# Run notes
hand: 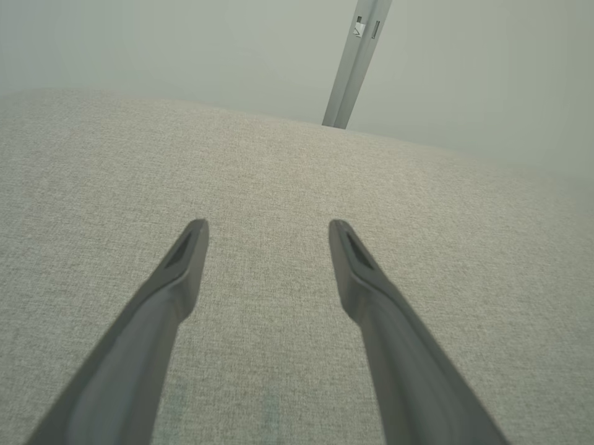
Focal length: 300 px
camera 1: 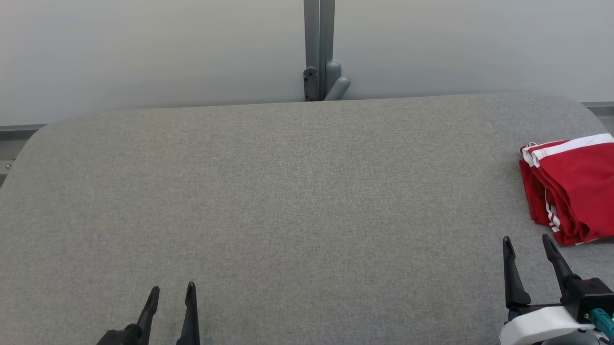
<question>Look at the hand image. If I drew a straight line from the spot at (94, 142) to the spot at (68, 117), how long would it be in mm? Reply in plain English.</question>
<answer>Approximately 77 millimetres.</answer>
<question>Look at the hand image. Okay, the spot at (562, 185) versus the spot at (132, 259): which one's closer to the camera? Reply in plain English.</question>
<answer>That's the spot at (132, 259).</answer>
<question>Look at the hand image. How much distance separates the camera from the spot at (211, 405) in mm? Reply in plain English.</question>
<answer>Its depth is about 148 millimetres.</answer>
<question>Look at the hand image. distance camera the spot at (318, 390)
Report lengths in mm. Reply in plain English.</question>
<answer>Approximately 168 millimetres.</answer>
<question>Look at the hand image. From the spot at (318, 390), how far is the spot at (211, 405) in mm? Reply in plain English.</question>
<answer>I'd say 57 millimetres.</answer>
